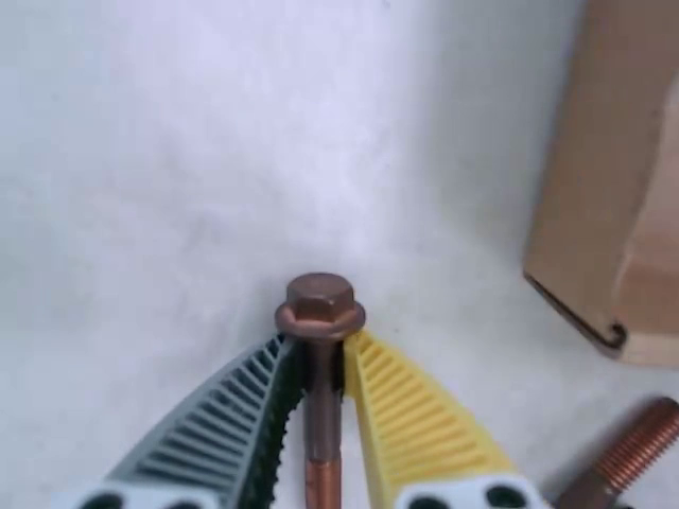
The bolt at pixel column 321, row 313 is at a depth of 4 in.
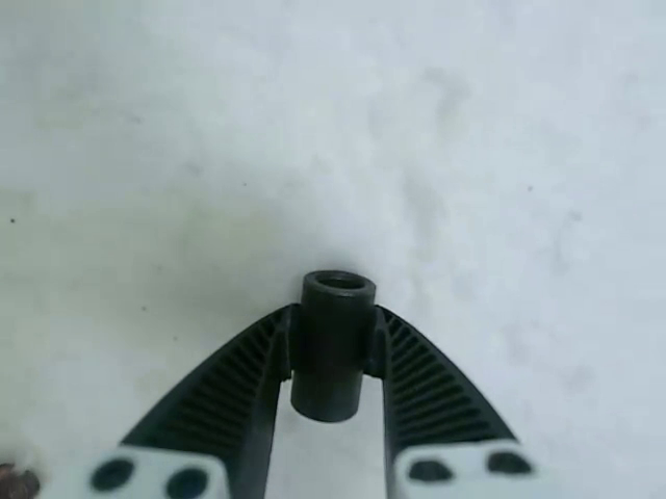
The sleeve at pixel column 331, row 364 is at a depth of 5 in.
